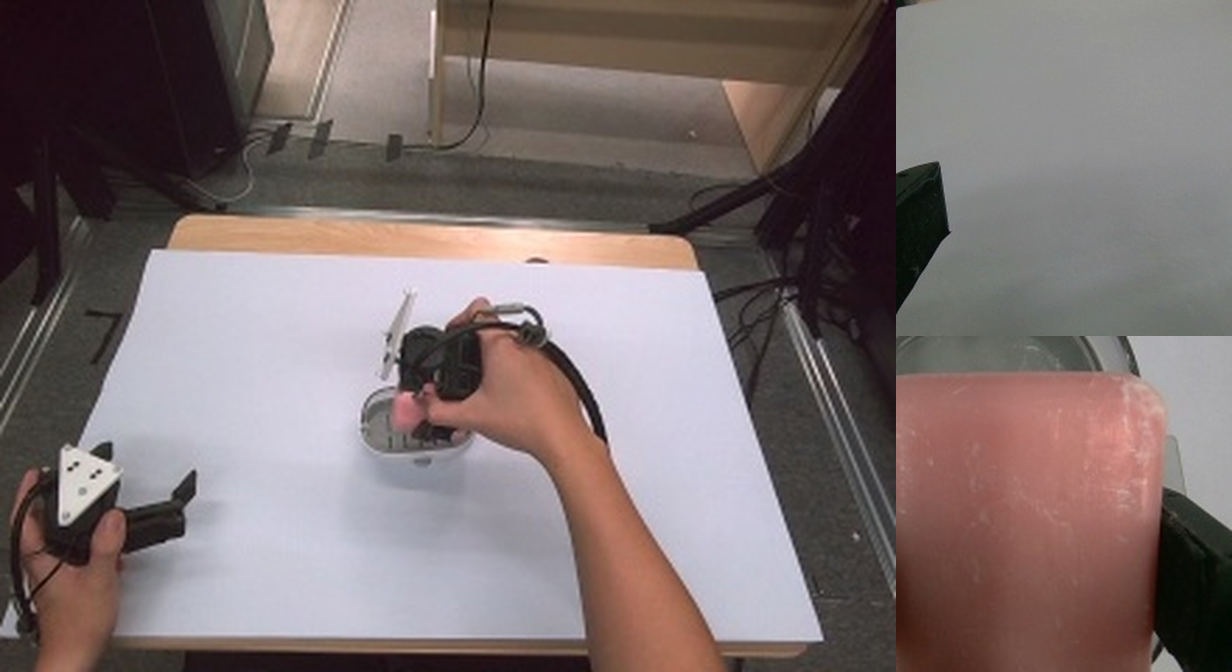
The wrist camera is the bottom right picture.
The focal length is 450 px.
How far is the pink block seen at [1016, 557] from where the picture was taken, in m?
0.078 m.
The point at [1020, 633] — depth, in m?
0.080 m.
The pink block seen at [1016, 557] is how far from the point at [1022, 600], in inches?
0.3 in.
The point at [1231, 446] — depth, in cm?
20.4 cm.
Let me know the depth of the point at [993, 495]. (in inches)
3.0 in.
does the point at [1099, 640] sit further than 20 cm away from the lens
No.
